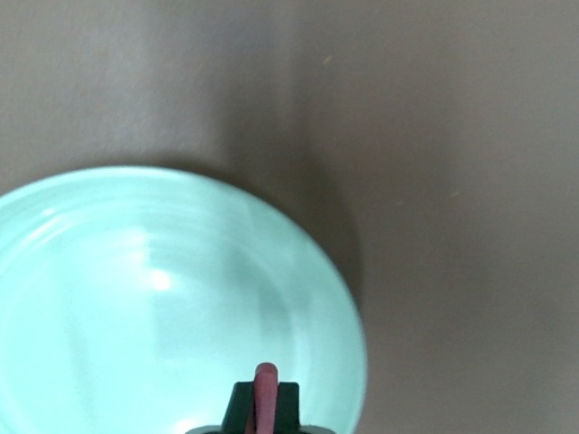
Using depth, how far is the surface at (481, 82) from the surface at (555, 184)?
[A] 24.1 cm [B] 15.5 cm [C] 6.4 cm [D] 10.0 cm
C
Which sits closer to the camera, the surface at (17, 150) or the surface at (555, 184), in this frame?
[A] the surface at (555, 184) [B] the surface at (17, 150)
B
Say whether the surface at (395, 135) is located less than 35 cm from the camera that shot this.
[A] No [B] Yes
B
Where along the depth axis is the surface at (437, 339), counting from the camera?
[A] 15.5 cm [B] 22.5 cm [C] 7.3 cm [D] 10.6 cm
B
